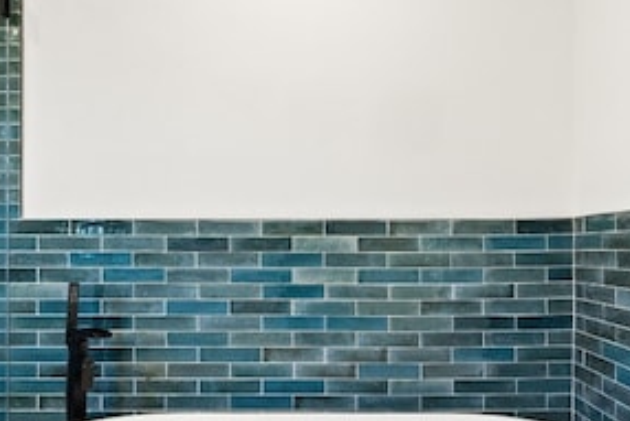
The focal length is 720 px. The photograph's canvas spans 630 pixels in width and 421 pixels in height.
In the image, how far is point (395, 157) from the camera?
276cm

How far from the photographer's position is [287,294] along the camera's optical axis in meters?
2.72

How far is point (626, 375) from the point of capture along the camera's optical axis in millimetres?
2240

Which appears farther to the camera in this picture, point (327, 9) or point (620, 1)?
point (327, 9)

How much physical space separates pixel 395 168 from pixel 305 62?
52cm

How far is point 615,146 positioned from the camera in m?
2.36

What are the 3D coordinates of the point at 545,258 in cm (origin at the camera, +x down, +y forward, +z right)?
(19, 273, 88)

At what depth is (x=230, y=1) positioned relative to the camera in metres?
2.79

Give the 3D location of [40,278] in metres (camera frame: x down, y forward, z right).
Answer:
(0.26, 2.75, -1.04)

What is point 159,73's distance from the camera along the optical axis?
278 centimetres

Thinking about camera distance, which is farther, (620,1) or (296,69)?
(296,69)

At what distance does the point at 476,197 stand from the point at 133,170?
131cm

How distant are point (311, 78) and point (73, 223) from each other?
105cm

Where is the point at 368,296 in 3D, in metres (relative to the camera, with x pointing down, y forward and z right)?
(0.33, 2.72, 0.21)

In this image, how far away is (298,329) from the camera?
2718 mm

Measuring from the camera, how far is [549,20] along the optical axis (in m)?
2.79

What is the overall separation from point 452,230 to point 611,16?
0.90m

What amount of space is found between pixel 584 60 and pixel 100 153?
183 centimetres

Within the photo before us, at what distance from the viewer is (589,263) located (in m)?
2.57

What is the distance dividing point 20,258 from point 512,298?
187 cm

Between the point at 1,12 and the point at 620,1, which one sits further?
the point at 1,12
